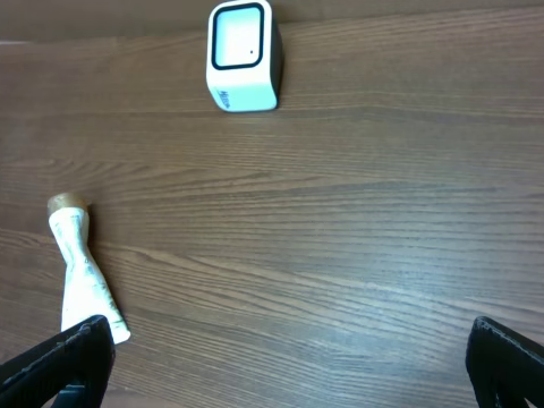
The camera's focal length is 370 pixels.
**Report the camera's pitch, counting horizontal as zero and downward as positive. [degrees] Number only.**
62

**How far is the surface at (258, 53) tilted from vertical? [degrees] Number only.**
73

